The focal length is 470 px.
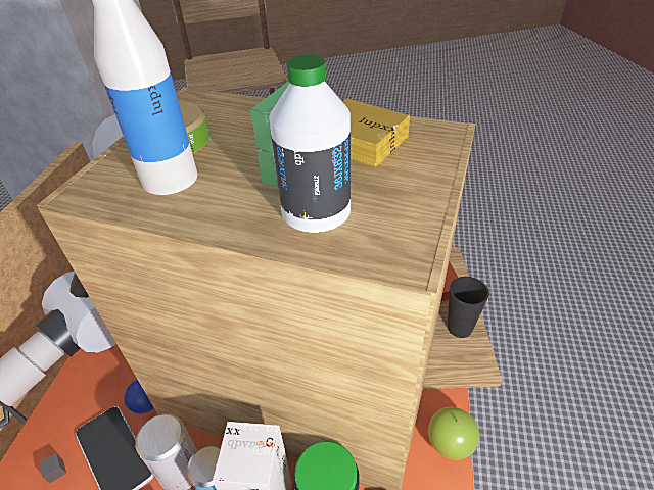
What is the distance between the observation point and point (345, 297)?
418 mm

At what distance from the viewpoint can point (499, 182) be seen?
2.24m

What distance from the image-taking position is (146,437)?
0.64 meters

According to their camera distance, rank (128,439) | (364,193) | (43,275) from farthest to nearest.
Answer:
(43,275) → (128,439) → (364,193)

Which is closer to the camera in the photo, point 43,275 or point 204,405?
point 204,405

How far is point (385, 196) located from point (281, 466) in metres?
0.37

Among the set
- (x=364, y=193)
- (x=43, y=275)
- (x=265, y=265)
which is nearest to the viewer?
(x=265, y=265)

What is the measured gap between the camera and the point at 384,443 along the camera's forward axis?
582 mm

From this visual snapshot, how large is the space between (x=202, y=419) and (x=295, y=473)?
0.696 feet

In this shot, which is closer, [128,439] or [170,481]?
[170,481]

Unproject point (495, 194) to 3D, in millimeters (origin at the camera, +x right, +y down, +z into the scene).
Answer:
(772, -232, 2170)

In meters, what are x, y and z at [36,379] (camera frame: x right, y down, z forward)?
(-0.451, 0.208, 0.732)

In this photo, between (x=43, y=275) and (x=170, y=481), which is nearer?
(x=170, y=481)

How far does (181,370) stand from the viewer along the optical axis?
63.7 cm

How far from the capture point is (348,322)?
440 mm

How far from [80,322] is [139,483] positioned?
0.852 ft

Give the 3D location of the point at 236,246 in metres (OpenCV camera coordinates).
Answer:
(-0.083, 0.001, 0.432)

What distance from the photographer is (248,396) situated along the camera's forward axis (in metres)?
0.62

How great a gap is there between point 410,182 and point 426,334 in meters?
0.16

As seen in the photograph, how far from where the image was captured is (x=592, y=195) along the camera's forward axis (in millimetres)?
2138

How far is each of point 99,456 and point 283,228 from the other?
1.807ft

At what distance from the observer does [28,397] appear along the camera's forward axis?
887 millimetres

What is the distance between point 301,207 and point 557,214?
1921 mm
